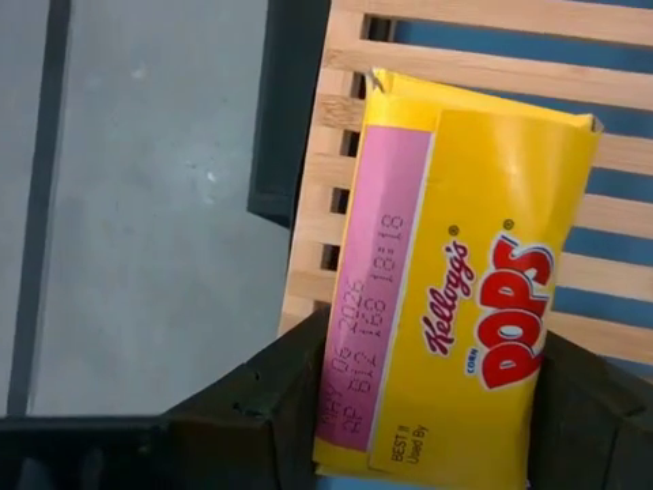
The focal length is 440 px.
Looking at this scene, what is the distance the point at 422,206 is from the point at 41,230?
1.710 meters

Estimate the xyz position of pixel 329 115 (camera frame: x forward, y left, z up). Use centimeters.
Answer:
(20.7, -0.2, 6.1)

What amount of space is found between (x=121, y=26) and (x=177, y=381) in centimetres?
106.9

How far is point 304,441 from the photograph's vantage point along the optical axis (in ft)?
0.249

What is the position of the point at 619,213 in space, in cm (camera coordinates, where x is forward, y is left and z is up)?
(17.7, -12.6, 1.4)

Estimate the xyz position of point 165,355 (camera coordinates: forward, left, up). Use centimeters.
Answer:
(133.4, 46.5, -32.4)

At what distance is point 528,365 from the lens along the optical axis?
72 mm

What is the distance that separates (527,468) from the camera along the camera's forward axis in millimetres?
79

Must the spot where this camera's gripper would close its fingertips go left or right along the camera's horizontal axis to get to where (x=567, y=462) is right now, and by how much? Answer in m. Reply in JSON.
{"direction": "right", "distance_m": 0.017}

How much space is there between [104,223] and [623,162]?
1495 millimetres

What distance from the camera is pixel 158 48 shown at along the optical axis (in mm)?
1362

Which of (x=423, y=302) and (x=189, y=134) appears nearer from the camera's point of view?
(x=423, y=302)

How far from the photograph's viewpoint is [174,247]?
1.375 meters

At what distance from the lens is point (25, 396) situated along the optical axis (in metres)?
1.531

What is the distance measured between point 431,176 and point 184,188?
1367 mm

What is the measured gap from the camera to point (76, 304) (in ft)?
4.799

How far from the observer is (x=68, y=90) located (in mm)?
1459

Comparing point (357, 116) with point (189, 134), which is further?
point (189, 134)

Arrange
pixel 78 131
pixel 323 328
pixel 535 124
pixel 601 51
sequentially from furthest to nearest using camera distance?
pixel 78 131 > pixel 601 51 > pixel 323 328 > pixel 535 124

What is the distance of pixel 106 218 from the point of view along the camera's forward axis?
143.1cm

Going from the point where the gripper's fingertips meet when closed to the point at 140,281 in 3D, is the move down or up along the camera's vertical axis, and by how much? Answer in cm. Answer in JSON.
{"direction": "down", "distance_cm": 9.0}

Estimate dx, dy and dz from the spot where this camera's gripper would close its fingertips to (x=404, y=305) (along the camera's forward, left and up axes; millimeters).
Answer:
(-33, 8, 10)

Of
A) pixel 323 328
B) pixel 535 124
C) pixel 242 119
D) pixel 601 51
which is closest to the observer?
pixel 535 124

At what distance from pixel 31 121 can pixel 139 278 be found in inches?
24.74

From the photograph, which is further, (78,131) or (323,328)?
(78,131)

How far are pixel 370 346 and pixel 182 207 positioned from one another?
1.363 metres

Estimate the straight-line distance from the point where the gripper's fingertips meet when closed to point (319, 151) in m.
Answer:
0.122
